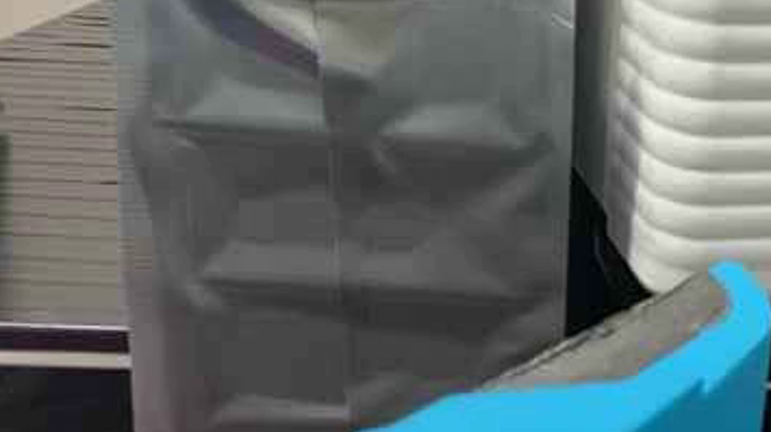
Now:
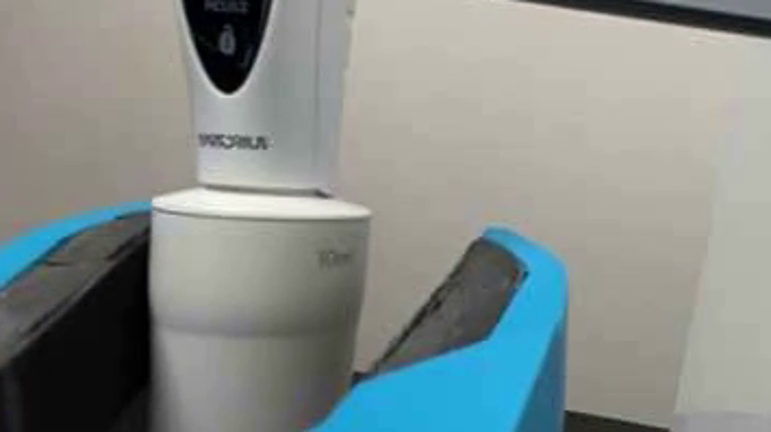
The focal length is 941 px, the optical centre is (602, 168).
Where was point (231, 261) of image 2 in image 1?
out of view
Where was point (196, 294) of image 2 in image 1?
out of view
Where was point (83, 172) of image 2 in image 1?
out of view
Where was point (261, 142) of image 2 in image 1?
out of view
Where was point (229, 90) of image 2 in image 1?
out of view
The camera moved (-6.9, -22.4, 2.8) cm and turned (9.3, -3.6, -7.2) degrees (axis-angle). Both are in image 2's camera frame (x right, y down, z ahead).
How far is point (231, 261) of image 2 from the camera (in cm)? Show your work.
In image 1: out of view, so can't triangulate
Depth by eye: about 11.5 cm
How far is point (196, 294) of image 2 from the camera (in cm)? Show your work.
In image 1: out of view, so can't triangulate
Depth by eye: about 11.5 cm
